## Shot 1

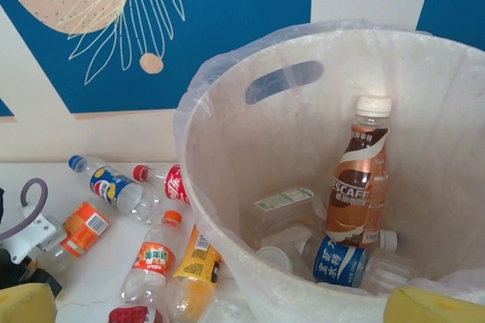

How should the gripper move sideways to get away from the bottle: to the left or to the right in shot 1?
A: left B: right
A

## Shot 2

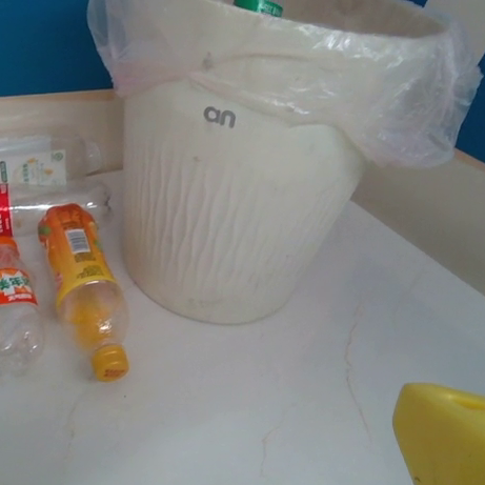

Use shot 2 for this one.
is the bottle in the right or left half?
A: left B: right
A

